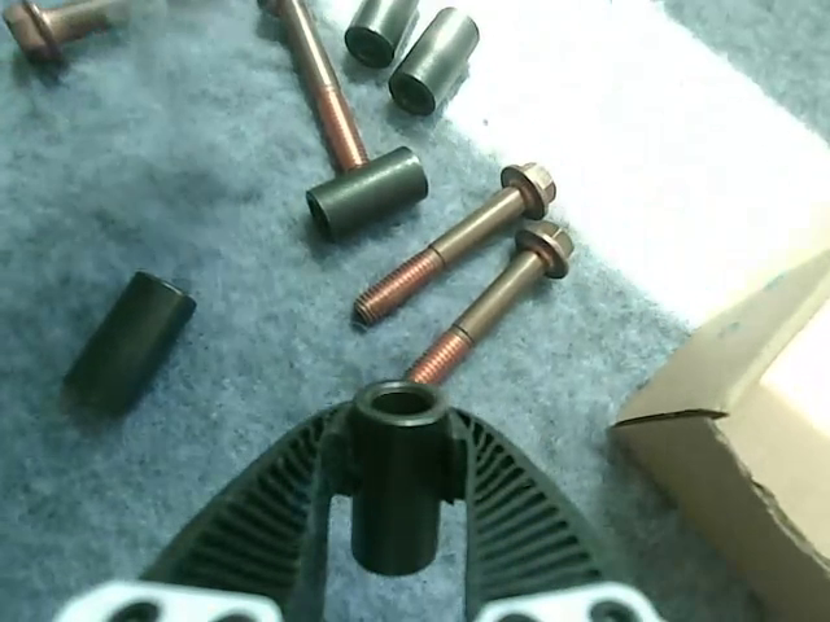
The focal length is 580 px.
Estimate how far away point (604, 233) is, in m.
0.200
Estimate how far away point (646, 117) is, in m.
0.217
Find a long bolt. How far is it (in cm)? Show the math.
Location: (525, 195)
Edges: (374, 323), (547, 172)
Size in the image = sqrt((547 - 374)**2 + (323 - 172)**2) = 230 px
True size ~ 7.2 cm
Depth = focal length * true size / size in the image = 580 * 7.2 / 230 = 18.2 cm
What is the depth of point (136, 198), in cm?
17.4
